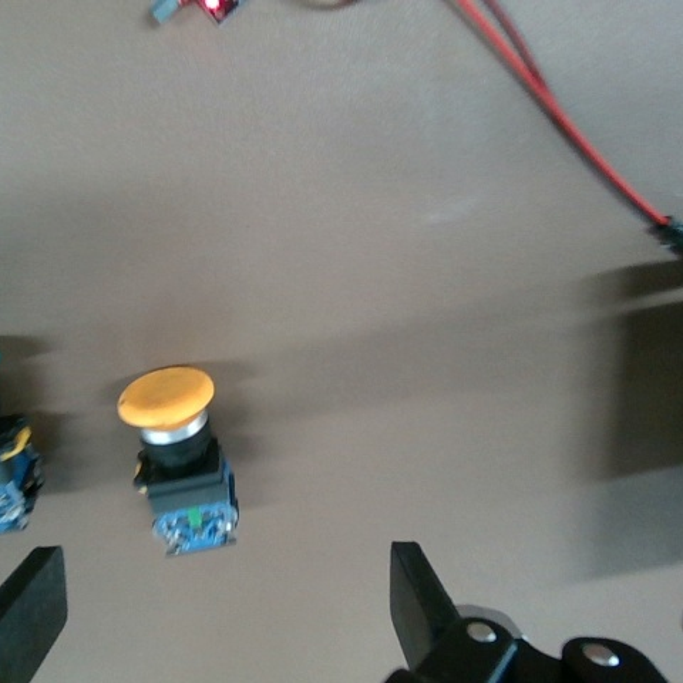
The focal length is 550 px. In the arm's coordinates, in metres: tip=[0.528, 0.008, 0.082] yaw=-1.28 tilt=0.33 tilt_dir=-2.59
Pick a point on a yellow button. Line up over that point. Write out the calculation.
Yellow button: at (168, 397)
Spot straight below the gripper: (224, 405)
Gap right in the picture ≈ -0.021 m
Gap up in the picture ≈ 0.019 m
Picture right, in the arm's axes = (cos(yaw), sin(yaw)) = (cos(-1.28), sin(-1.28)) = (0.287, -0.958)
Picture up, in the arm's axes = (-sin(yaw), cos(yaw)) = (0.958, 0.287)
Move = gap right × picture right + gap up × picture up = -0.021 × (0.287, -0.958) + 0.019 × (0.958, 0.287) = (0.012, 0.026) m
New position = tip + move = (0.528, 0.008) + (0.012, 0.026) = (0.540, 0.034) m
Length of the move = √(0.012² + 0.026²) = 0.029 m
Already lined up (within 0.02 m)? 0.029 ≥ 0.02, so no
